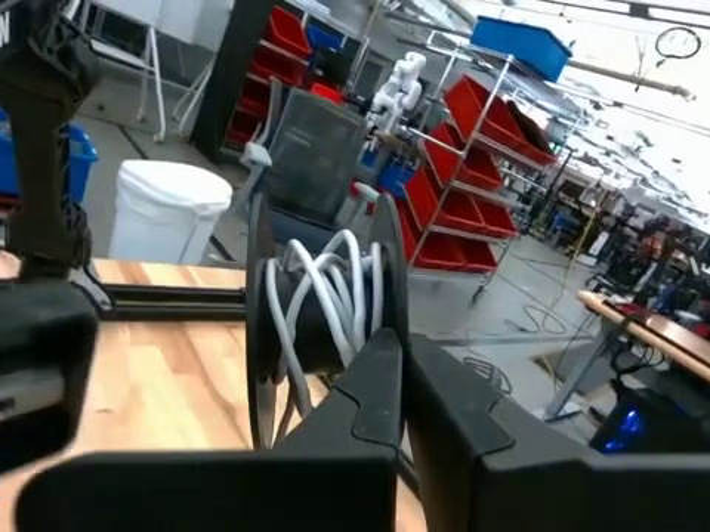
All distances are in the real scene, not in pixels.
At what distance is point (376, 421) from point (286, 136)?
8.135ft

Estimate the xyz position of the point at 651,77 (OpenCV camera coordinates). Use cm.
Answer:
(265.8, -169.1, 425.6)

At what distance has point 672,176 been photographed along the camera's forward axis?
435.4cm

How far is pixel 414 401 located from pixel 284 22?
505.1 centimetres

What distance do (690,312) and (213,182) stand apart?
3.228m

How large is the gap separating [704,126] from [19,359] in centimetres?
525.0

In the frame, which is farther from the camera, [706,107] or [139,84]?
[139,84]

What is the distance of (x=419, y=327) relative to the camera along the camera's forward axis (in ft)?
10.390

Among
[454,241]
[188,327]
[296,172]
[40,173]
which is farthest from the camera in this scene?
[454,241]

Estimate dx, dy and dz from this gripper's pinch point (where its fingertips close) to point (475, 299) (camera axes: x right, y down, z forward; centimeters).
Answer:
(105.4, 27.5, 412.2)

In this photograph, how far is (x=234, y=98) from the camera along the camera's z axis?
4286mm

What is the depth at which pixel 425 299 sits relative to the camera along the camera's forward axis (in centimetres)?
369.8

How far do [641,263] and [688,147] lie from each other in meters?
1.127

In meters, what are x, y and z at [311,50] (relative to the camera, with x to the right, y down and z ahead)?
(-0.413, -2.037, 4.538)

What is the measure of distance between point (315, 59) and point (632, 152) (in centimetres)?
316.3

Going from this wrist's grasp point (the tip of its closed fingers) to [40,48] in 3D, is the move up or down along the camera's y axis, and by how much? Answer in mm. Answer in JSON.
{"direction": "up", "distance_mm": 187}

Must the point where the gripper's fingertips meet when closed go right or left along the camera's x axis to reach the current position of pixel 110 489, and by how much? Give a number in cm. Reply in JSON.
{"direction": "left", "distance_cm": 2.9}

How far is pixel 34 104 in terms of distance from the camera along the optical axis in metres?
0.415

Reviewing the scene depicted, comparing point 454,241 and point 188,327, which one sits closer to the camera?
point 188,327

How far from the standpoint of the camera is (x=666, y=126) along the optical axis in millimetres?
4395

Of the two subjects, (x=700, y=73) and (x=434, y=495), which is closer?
(x=434, y=495)

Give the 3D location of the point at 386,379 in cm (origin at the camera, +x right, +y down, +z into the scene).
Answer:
(0.5, 1.9, 7.9)

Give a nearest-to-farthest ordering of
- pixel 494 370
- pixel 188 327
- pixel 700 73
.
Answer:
1. pixel 188 327
2. pixel 494 370
3. pixel 700 73

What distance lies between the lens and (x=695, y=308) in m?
3.237

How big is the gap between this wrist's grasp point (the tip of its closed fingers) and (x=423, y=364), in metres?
0.023

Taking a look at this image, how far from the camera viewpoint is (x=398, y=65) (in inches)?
132.70

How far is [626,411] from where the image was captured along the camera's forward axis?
7.832 feet
